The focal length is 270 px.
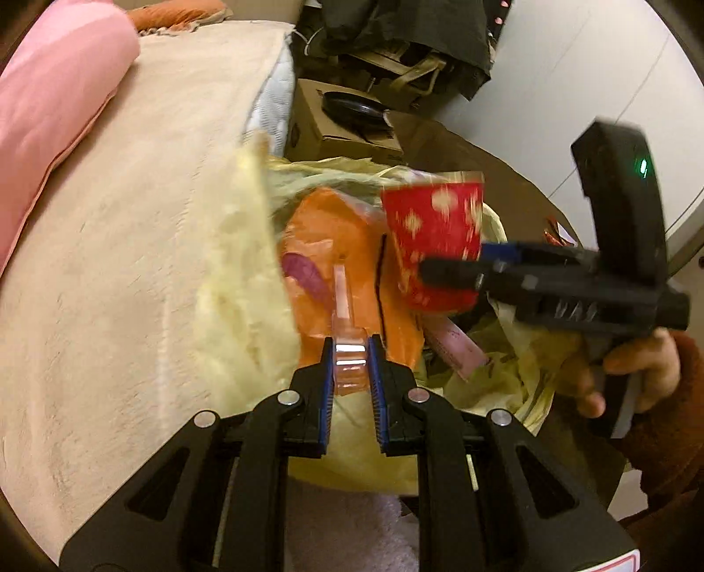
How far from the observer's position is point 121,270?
0.314 ft

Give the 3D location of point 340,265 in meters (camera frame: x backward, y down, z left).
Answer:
(-0.149, -0.009, 0.005)

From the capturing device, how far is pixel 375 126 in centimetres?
69.6

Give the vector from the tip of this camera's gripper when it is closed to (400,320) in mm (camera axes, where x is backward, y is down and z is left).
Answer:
(-24, -12, -30)

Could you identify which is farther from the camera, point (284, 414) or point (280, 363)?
point (280, 363)

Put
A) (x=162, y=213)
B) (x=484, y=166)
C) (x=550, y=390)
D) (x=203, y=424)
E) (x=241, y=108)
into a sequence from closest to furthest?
1. (x=203, y=424)
2. (x=162, y=213)
3. (x=550, y=390)
4. (x=241, y=108)
5. (x=484, y=166)

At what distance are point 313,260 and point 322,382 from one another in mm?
83

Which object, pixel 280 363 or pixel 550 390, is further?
pixel 550 390

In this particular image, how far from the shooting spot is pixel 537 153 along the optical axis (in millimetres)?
777

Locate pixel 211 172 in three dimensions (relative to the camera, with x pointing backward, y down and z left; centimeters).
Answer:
(-14.7, -7.0, 8.8)

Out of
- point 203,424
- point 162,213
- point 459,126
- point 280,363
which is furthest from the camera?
point 459,126

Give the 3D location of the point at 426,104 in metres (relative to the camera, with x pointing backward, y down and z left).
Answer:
(-1.447, -1.161, -0.506)

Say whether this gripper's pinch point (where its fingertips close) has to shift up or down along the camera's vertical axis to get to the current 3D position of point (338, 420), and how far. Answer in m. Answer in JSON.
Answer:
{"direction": "down", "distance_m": 0.022}

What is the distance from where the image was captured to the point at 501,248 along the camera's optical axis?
0.169 metres

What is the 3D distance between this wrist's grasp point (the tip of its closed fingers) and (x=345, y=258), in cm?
5.4

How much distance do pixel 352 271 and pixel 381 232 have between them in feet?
0.124

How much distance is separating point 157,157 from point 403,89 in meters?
1.216

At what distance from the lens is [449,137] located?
0.331 metres

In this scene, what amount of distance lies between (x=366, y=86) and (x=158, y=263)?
1351 mm

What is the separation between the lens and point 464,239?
0.491 ft

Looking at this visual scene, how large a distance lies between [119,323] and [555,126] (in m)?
1.218

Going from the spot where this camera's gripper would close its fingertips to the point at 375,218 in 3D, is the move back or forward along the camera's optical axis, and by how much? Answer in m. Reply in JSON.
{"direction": "forward", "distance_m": 0.046}

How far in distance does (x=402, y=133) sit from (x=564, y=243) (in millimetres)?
322

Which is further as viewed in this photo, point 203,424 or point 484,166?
point 484,166

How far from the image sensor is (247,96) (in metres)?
0.217

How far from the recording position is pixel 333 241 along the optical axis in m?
0.161

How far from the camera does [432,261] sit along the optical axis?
0.145 m
